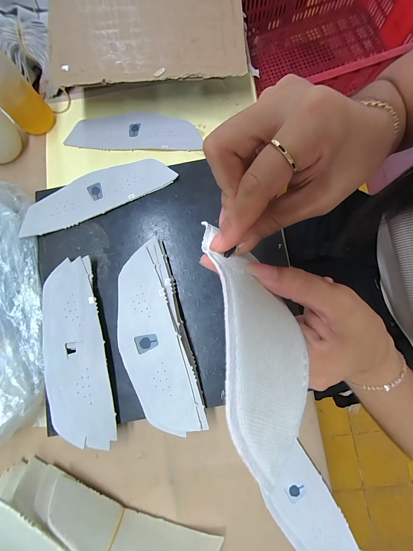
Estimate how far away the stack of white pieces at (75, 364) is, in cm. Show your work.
Endpoints: (63, 260), (93, 449)
True size ~ 21.4 cm
Apparent size = sqrt((93 - 63)**2 + (449 - 260)**2) = 191 px
Focal length ~ 230 px
Depth = focal length * true size / apparent size = 230 * 21.4 / 191 = 25.8 cm
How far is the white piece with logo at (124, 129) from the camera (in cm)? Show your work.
Endpoints: (64, 140), (202, 141)
True size ~ 19.9 cm
Apparent size = sqrt((202 - 64)**2 + (141 - 140)**2) = 138 px
Depth = focal length * true size / apparent size = 230 * 19.9 / 138 = 33.2 cm
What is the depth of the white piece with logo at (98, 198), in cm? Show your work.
Endpoints: (19, 234), (170, 168)
True size ~ 21.0 cm
Apparent size = sqrt((170 - 19)**2 + (234 - 168)**2) = 165 px
Depth = focal length * true size / apparent size = 230 * 21.0 / 165 = 29.3 cm
